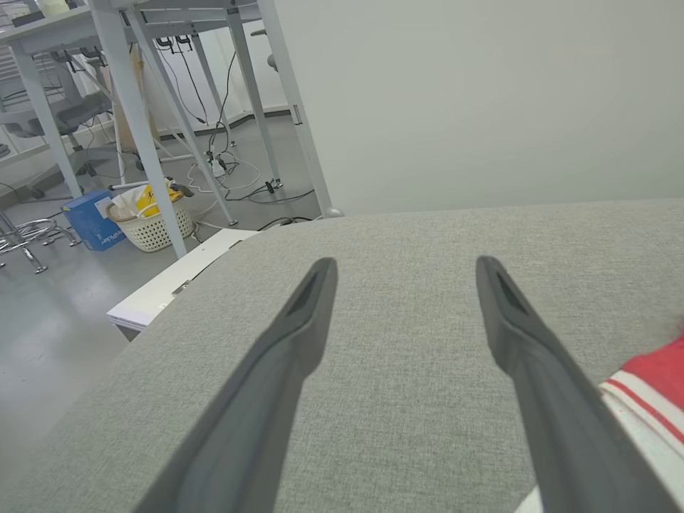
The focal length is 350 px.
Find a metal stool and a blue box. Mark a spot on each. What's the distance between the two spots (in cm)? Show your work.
Metal stool: at (18, 236), depth ≈ 129.9 cm
Blue box: at (100, 234), depth ≈ 133.0 cm
Gap across the image ≈ 32.7 cm
Depth gap = 133.0 - 129.9 = 3.1 cm
Total distance = √(gap across the image² + depth gap²) = √(32.7² + 3.1²) = 32.8 cm
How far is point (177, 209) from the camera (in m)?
1.253
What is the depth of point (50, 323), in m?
1.019
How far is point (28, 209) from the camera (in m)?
2.027
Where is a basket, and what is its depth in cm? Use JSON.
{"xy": [144, 229], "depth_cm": 122.0}
